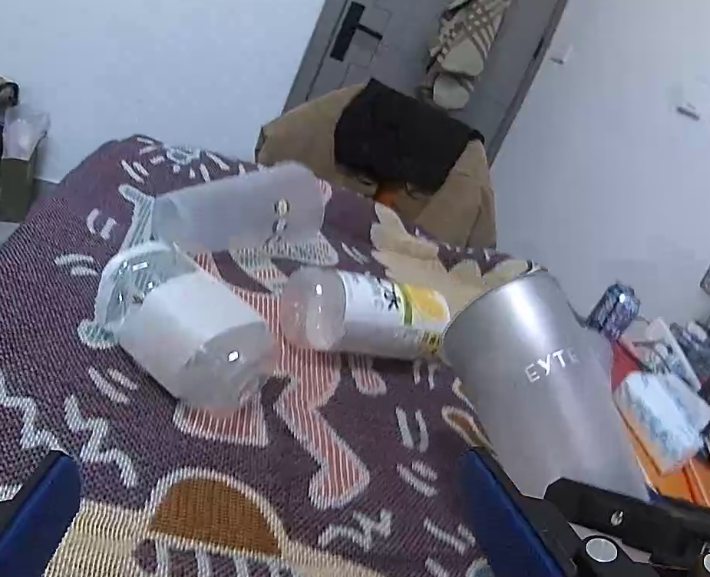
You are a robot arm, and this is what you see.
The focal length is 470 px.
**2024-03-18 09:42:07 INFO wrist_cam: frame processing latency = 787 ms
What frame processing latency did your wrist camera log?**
The logged frame processing latency was 787 ms.

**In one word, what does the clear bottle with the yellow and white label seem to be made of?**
Plastic

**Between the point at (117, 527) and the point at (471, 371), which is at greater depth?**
point at (471, 371)

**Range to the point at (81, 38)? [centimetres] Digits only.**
134.6

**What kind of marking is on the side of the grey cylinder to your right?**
Pale printed capital letters

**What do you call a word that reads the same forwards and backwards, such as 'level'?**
A word that reads the same in both directions is called a palindrome.

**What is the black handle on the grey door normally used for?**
Opening and closing the door

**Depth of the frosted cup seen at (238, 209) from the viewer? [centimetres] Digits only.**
40.5

